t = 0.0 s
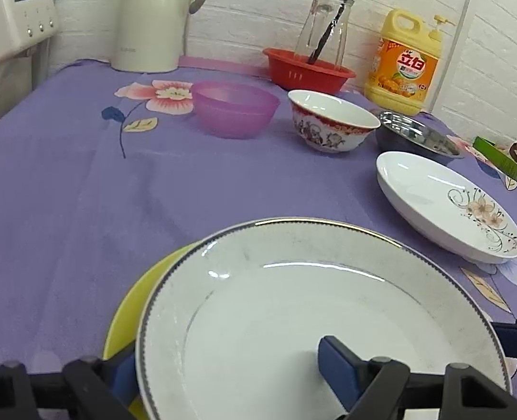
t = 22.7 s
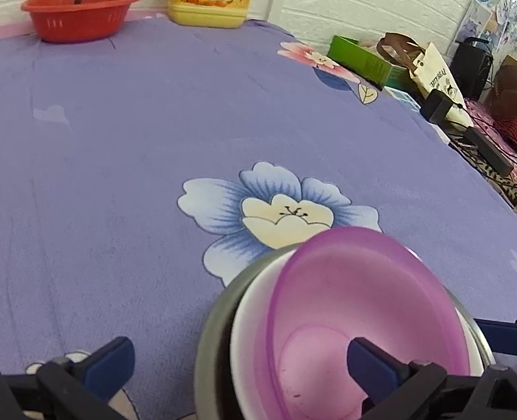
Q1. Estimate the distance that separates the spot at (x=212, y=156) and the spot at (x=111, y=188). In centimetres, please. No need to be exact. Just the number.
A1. 8

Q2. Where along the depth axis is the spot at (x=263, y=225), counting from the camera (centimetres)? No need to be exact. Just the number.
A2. 23

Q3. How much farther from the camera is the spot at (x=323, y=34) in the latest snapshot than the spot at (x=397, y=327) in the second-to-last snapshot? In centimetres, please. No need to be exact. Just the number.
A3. 67

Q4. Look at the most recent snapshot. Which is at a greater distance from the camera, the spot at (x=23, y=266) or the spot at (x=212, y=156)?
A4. spot at (x=212, y=156)

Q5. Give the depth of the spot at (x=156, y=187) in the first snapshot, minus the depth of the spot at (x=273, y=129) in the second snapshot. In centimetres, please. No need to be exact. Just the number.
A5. -6

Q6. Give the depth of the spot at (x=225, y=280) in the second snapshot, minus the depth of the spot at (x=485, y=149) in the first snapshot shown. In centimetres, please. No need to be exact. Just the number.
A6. -74

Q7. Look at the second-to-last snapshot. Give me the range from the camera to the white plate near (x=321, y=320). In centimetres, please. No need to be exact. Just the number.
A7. 17

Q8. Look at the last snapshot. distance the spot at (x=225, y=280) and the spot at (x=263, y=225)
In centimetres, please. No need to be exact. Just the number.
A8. 5

